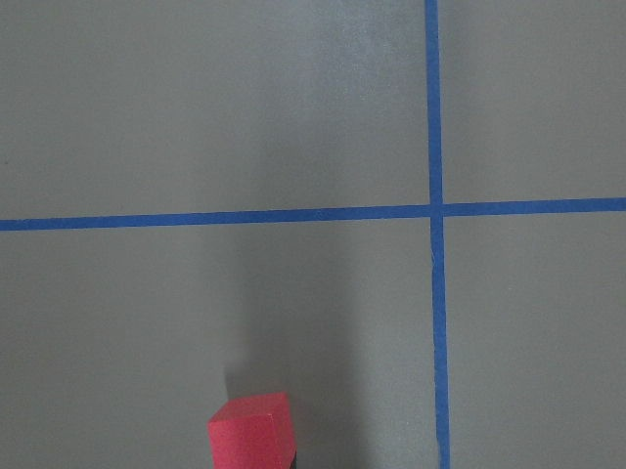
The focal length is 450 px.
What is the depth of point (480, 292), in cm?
35.8
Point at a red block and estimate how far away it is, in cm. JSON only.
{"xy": [250, 430], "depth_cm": 32.5}
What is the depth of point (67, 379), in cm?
40.3
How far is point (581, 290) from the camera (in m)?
0.348
